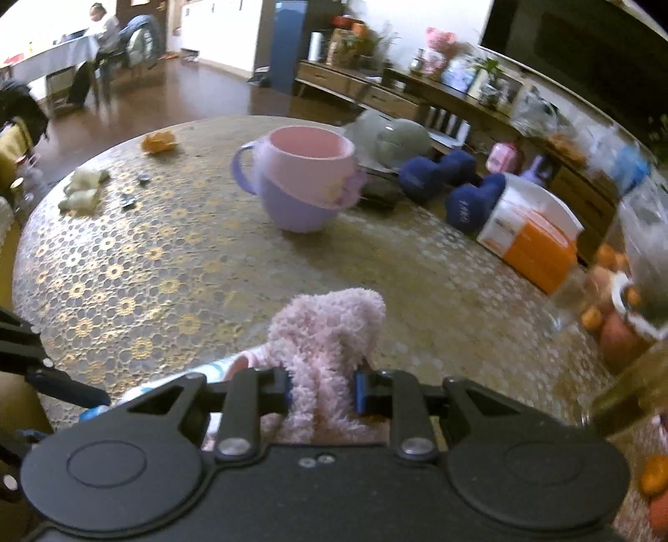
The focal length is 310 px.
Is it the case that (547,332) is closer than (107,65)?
Yes

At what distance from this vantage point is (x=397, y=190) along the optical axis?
1.305ft

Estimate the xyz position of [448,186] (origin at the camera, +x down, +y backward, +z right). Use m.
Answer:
(-0.148, -0.431, 0.184)

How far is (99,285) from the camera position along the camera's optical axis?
0.791 feet

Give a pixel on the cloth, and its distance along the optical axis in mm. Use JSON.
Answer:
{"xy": [330, 333], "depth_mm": 119}

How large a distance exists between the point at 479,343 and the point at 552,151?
143.9 centimetres

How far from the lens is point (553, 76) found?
103.0 centimetres

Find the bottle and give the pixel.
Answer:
(208, 371)

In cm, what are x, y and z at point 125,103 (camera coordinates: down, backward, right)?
(-160.8, -196.9, -180.2)

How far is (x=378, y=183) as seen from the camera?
390mm

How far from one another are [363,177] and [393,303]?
13.0 cm

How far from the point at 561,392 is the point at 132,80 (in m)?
4.217

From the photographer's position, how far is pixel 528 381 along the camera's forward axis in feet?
0.822

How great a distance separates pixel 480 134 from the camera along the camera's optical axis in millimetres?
1528

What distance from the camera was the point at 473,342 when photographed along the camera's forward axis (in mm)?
274

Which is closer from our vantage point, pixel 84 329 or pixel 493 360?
pixel 84 329

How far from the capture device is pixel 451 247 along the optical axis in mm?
368

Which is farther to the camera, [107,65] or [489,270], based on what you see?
[107,65]

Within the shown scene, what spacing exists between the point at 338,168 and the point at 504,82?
1743 mm
